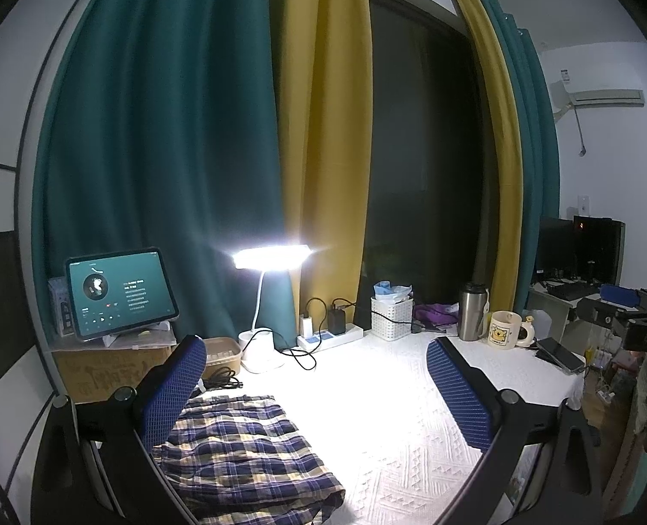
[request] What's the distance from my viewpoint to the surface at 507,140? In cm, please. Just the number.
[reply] 74.0
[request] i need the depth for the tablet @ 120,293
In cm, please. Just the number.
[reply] 41.7
